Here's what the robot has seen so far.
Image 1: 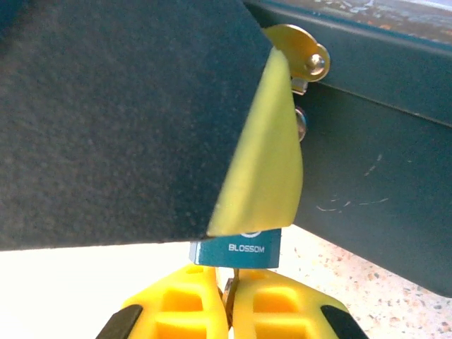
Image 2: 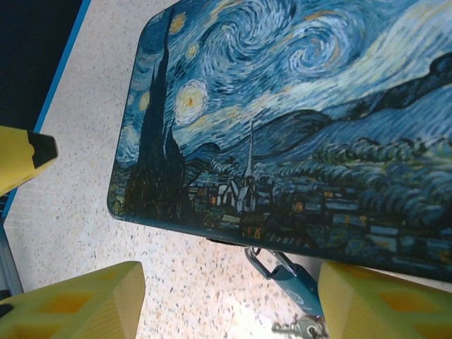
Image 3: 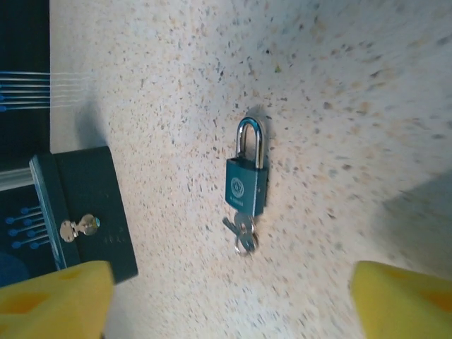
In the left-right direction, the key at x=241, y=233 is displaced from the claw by 0.3 inches to the right.
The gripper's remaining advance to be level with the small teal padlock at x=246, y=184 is 2.0 inches.
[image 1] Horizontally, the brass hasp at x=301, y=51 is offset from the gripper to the right.
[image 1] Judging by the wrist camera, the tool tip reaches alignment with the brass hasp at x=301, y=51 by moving up.
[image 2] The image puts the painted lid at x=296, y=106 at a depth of 3.8 inches.
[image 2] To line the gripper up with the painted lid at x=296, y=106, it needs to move 0.9 inches to the right.
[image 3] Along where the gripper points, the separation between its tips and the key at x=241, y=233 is 2.4 inches.
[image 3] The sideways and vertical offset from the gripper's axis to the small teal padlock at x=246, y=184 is 0.3 inches to the right and 0.3 inches up.
